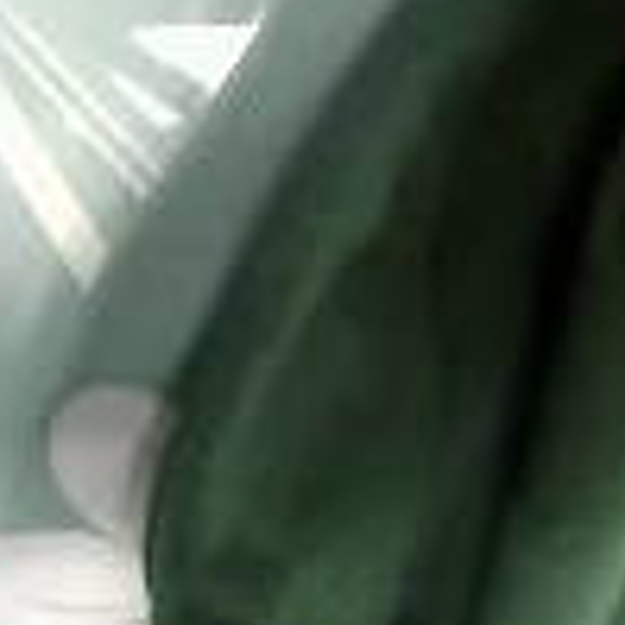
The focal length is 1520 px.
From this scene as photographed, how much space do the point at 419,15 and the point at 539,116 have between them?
0.87 inches

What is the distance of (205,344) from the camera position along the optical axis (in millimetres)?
145

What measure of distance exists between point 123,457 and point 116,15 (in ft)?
0.175

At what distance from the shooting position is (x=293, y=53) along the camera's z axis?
12.5 centimetres

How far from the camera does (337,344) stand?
6.01 inches

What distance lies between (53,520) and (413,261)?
0.044 meters

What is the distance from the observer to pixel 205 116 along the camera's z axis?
124 mm

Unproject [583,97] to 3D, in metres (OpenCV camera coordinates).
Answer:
(0.026, -0.020, 0.148)

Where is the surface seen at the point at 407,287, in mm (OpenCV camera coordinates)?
(9, -2, 154)

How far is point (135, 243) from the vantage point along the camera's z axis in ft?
0.425

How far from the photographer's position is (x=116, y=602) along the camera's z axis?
16.8 cm

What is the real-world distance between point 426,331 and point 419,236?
0.012 metres

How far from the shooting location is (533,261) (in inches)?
6.21

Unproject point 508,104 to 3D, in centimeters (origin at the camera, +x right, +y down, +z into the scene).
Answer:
(1.8, -1.9, 14.6)

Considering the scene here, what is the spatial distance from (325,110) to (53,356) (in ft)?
0.104

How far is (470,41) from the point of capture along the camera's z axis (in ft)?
0.450

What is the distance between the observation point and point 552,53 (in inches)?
5.65
